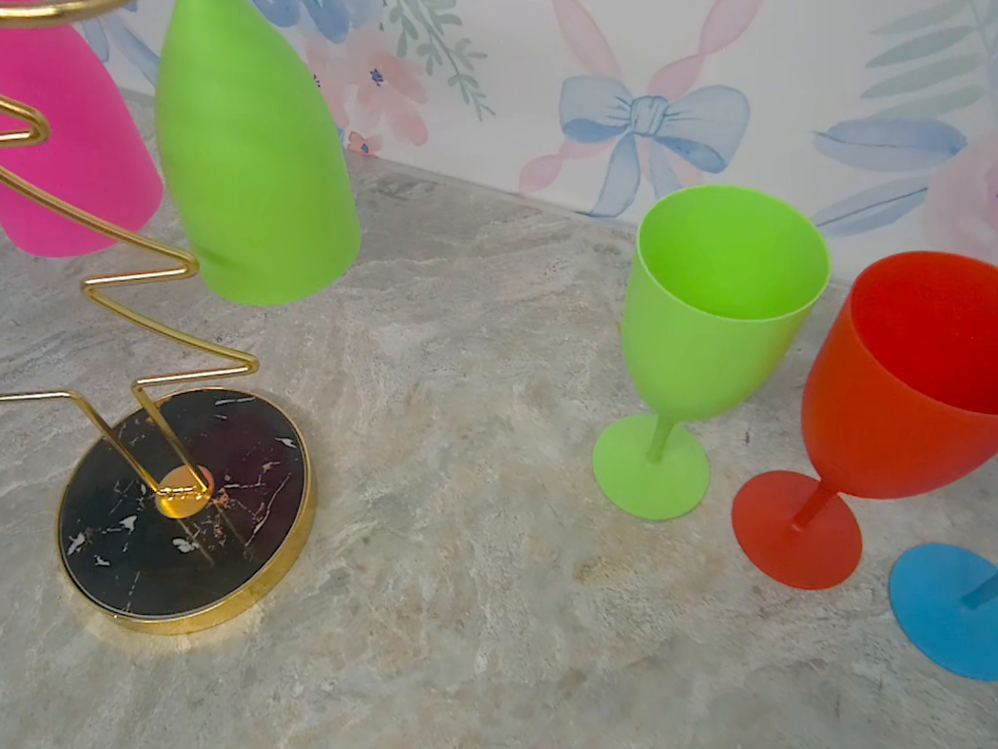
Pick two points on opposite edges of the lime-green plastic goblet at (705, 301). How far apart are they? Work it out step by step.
Real size ≈ 18.4 cm
Endpoints: (599, 485), (767, 196)
Apparent size = √((767 - 599)² + (485 - 196)²) = 334 px
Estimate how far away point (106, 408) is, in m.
0.458
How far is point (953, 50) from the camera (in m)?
0.389
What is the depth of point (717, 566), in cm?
38.0
